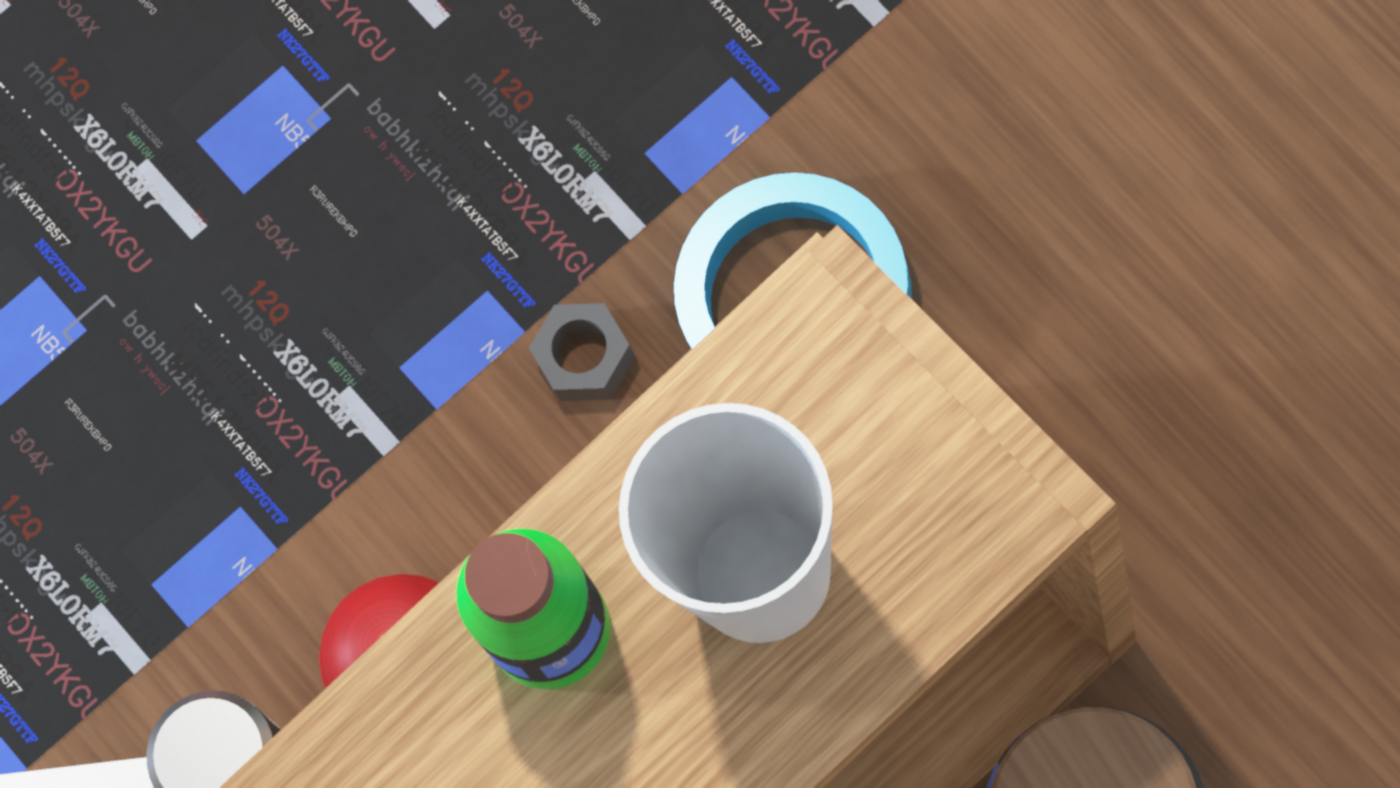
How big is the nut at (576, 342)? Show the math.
Physical size ≈ 4.8 cm
Endpoints: (554, 305), (610, 399)
Apparent size = √((610 - 554)² + (399 - 305)²) = 109 px
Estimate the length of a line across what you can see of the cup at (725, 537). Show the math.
Physical size ≈ 8.6 cm
Endpoints: (725, 403), (725, 633)
Apparent size = 633 - 403 = 230 px
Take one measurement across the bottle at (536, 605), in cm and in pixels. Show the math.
Physical size ≈ 4.5 cm
Endpoints: (483, 648), (583, 569)
Apparent size = √((583 - 483)² + (648 - 569)²) = 127 px
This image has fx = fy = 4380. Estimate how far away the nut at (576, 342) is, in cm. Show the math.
Distance = focal length · physical size / apparent size = 4380 · 4.8 / 109 = 192.9 cm
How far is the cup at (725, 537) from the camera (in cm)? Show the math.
Distance = focal length · physical size / apparent size = 4380 · 8.6 / 230 = 163.8 cm
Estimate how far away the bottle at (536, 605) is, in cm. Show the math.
Distance = focal length · physical size / apparent size = 4380 · 4.5 / 127 = 155.2 cm
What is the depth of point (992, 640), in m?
1.86
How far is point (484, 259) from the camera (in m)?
2.95
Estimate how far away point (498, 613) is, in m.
1.54
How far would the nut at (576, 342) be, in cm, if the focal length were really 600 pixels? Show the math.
Distance = focal length · physical size / apparent size = 600 · 4.8 / 109 = 26.4 cm
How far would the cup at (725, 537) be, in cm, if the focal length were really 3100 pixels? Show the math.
Distance = focal length · physical size / apparent size = 3100 · 8.6 / 230 = 115.9 cm
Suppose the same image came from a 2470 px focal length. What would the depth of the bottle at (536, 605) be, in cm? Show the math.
Distance = focal length · physical size / apparent size = 2470 · 4.5 / 127 = 87.5 cm
